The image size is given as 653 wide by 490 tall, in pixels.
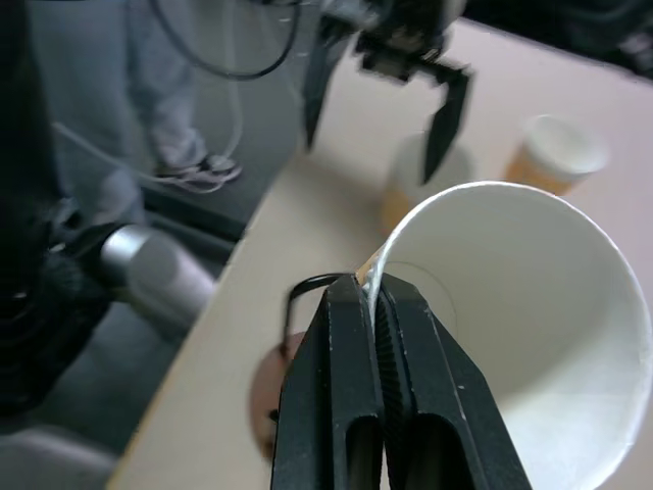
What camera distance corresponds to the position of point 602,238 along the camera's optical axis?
0.097 m

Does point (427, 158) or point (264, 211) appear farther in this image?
point (264, 211)

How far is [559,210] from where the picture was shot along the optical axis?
9.7cm

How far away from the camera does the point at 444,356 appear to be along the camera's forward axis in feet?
0.212

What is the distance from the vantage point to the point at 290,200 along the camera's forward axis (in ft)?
1.272

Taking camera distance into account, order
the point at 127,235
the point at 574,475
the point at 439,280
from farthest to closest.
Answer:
the point at 127,235
the point at 439,280
the point at 574,475

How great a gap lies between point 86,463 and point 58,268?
0.671 feet

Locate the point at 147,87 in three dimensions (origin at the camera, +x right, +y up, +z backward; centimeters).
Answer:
(-42.0, 38.0, -96.2)

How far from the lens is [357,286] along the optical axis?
0.267ft

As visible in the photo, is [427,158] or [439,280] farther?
[427,158]

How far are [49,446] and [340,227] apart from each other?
1.158 ft

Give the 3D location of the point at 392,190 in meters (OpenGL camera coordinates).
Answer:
(0.059, 0.046, -0.336)

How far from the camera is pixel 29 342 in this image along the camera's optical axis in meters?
0.370

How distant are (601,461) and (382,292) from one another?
0.064m

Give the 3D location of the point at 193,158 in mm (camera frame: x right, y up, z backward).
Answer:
(-376, 253, -1176)

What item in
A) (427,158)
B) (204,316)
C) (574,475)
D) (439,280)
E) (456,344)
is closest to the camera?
(456,344)

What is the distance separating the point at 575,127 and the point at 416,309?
0.388 meters

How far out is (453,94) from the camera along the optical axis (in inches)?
9.17

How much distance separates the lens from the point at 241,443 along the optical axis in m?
0.280

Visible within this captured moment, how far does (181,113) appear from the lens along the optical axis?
1054mm

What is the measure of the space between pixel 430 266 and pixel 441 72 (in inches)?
5.92

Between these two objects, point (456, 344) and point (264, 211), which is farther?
point (264, 211)

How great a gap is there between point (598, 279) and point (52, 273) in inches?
17.70
